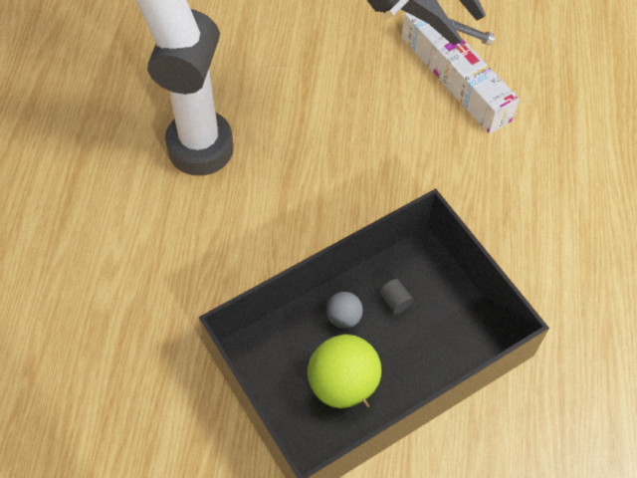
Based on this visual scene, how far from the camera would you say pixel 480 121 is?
115.4 centimetres

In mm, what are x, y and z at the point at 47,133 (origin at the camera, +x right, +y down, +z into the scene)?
(-338, -131, 1142)

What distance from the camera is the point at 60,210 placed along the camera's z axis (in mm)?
1087

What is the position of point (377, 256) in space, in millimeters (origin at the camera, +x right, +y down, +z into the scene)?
(68, 20, 1058)

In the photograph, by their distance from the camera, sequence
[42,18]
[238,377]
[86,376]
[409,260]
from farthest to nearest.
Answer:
1. [42,18]
2. [409,260]
3. [86,376]
4. [238,377]

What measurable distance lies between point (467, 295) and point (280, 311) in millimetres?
212

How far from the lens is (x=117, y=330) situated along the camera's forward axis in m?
1.012

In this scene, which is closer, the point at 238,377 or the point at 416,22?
the point at 238,377

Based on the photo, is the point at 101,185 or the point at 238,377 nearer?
the point at 238,377

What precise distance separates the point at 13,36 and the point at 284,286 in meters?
0.543

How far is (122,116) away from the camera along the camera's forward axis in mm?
1158

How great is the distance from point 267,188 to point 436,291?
0.786ft

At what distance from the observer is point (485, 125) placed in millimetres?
1148

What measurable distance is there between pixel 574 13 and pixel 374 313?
53.8 centimetres

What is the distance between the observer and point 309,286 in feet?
3.358

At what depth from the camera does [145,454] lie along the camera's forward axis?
0.943m

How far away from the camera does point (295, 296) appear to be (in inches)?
40.30
